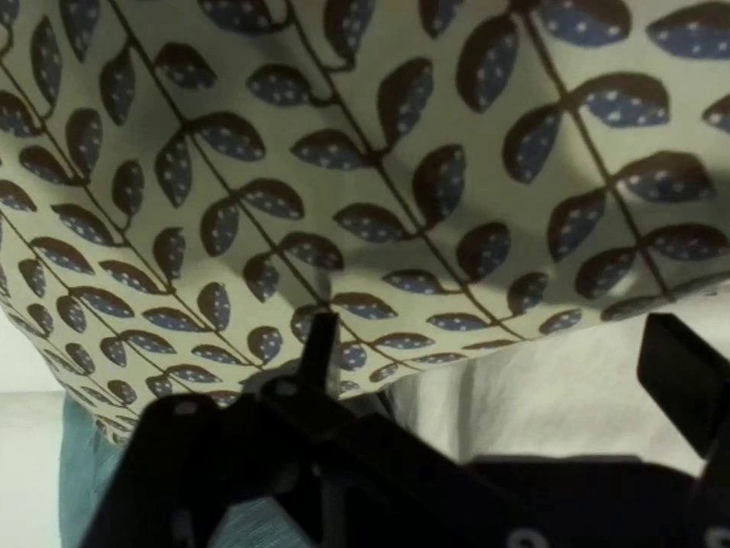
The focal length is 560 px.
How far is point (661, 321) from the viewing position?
0.481 ft

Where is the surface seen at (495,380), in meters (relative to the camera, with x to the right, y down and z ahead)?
(0.069, 0.057, 0.294)

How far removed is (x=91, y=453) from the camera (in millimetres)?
386

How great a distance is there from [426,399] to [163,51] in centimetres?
26.1

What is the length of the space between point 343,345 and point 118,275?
79 millimetres

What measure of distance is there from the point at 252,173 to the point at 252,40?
0.109 ft

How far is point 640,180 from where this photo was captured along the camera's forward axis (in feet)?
0.411

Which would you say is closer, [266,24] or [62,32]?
[266,24]

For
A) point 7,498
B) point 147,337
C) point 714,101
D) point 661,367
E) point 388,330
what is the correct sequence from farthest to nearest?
point 7,498
point 147,337
point 388,330
point 661,367
point 714,101

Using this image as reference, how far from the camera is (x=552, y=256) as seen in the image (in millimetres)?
141

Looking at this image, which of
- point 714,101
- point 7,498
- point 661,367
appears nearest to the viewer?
point 714,101

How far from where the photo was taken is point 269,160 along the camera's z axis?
14.6cm

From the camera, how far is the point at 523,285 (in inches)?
5.85

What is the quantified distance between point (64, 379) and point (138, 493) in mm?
198

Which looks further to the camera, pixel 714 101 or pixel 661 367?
pixel 661 367

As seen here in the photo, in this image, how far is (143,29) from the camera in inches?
5.53

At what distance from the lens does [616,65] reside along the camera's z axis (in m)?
0.115

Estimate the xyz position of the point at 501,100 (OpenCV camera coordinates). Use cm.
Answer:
(3.0, -3.9, 12.3)

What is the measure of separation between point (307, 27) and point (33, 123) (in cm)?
9.3

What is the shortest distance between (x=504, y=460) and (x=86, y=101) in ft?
0.463

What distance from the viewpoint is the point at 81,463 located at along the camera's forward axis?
398 mm

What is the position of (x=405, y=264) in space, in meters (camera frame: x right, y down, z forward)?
(0.011, -0.003, 0.151)
